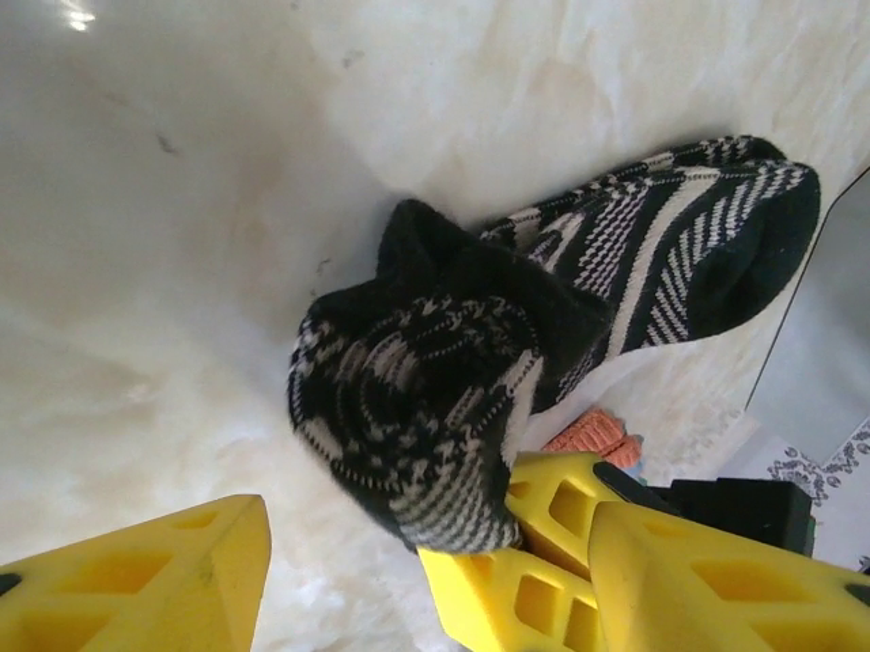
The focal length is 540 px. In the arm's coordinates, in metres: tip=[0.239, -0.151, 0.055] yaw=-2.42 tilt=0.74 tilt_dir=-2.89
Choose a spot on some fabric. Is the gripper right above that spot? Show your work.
Fabric: pixel (424, 366)
Spot straight below the gripper: (410, 502)
Error right in the image: about 0.012 m
Error up in the image: about 0.018 m
Image right, in the arm's axes = (cos(yaw), sin(yaw)) = (cos(-2.42), sin(-2.42)) = (-0.751, -0.661)
Image up, in the arm's axes = (-sin(yaw), cos(yaw)) = (0.661, -0.751)
Move = error right * image right + error up * image up = 0.012 * (-0.751, -0.661) + 0.018 * (0.661, -0.751) = (0.003, -0.021) m
Goal = tip + move = (0.239, -0.151) + (0.003, -0.021) = (0.242, -0.172) m
Distance to move = sqrt(0.003^2 + (-0.021)^2) = 0.021 m
Lined up (within 0.02 m)? 0.021 >= 0.02, so no
